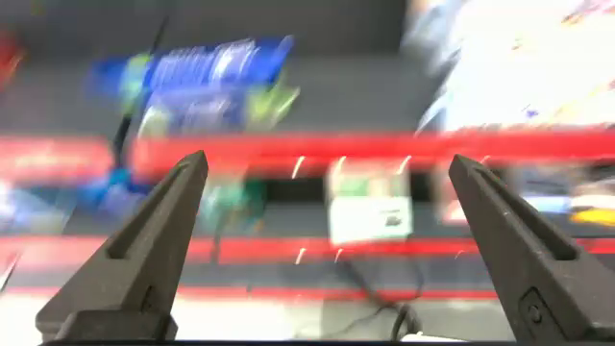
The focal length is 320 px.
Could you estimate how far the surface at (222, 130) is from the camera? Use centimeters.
About 38.1 centimeters

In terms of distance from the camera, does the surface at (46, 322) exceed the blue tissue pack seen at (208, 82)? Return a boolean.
False

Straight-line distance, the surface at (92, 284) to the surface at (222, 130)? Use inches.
About 12.8 inches

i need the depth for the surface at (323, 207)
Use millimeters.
About 732 millimeters

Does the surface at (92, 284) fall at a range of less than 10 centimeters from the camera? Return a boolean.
True

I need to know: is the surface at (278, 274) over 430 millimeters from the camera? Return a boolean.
True

